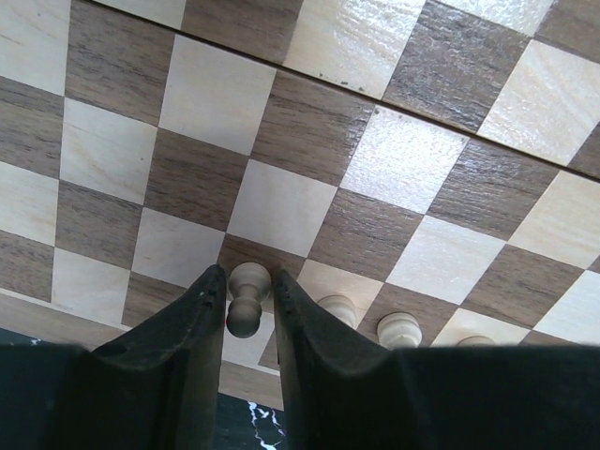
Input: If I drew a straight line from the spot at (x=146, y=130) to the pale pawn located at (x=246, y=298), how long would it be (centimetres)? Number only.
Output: 6.3
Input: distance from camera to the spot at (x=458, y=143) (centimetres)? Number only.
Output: 12.9
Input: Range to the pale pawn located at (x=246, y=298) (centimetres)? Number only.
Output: 13.4
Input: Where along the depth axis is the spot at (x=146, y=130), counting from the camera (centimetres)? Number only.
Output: 12.5
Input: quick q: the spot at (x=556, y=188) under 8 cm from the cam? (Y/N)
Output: N.
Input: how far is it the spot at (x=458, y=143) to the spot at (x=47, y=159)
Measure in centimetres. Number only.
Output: 13.4
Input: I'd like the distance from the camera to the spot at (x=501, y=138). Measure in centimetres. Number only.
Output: 12.8
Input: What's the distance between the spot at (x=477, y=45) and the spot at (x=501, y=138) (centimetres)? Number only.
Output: 2.8
